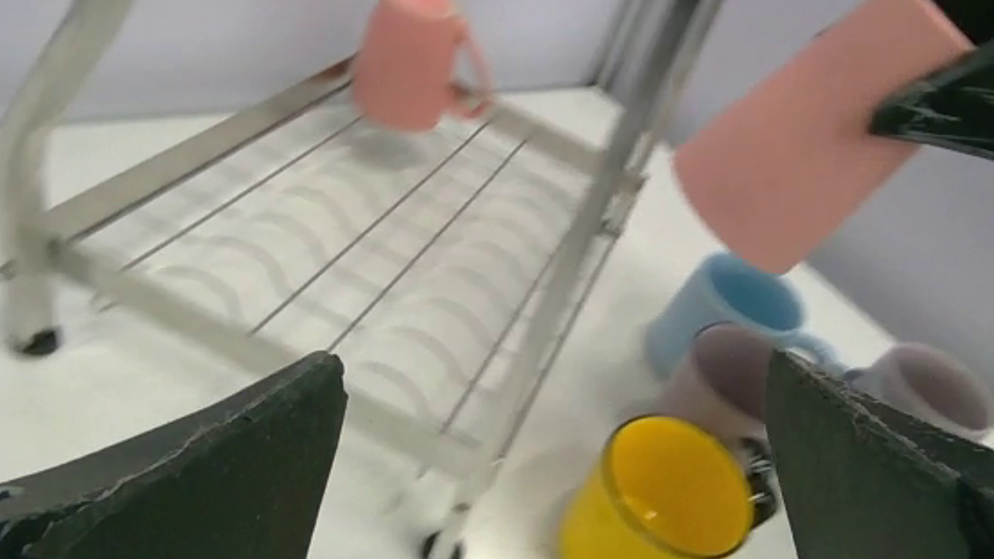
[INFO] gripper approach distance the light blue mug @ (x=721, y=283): 28.6 cm
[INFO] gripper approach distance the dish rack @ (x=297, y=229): 29.6 cm
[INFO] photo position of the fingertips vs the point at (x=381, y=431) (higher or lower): Higher
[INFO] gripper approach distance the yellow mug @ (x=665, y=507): 9.1 cm
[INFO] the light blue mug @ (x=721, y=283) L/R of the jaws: Right
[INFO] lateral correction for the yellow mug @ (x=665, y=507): Right
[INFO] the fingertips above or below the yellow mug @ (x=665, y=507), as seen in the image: Above
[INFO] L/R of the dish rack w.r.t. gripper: Left
